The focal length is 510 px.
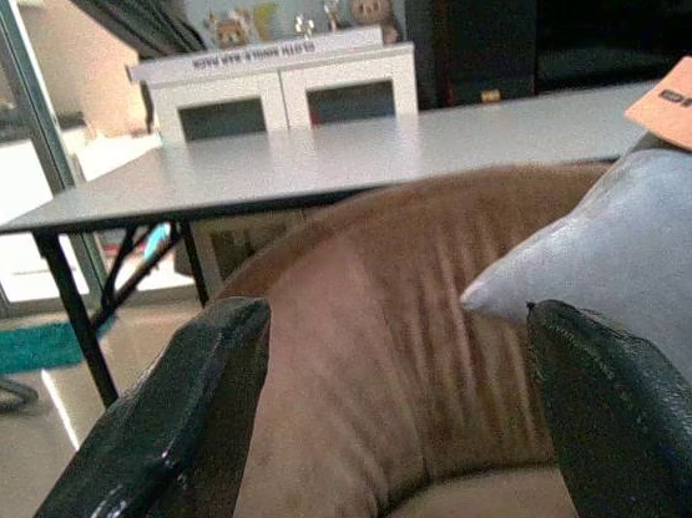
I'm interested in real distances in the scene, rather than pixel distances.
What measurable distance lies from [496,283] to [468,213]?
0.373 meters

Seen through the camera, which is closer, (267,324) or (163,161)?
(267,324)

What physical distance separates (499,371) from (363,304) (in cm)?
19.3

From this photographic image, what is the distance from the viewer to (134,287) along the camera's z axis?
110.2cm

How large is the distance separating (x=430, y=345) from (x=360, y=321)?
0.095 m

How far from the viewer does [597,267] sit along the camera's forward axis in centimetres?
25.5

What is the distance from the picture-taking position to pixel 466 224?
2.091 ft

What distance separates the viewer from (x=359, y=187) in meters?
0.760

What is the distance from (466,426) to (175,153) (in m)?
0.963

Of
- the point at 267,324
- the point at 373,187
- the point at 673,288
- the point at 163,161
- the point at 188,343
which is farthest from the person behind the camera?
the point at 163,161

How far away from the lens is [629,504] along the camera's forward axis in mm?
67

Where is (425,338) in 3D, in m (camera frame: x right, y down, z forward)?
(0.098, 0.098, 0.616)

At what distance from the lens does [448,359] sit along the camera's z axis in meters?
0.619

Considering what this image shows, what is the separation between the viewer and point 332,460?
0.535m

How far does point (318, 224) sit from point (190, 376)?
22.66 inches

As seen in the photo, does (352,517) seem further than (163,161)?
No

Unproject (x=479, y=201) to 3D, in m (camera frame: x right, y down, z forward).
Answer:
(0.172, -0.074, 0.647)

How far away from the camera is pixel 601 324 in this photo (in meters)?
0.083

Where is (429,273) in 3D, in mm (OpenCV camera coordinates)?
(103, 18, 623)

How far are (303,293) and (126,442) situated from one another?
0.510m

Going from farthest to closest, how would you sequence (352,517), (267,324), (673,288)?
(352,517) → (673,288) → (267,324)

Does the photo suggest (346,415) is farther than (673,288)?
Yes

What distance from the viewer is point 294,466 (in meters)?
0.490
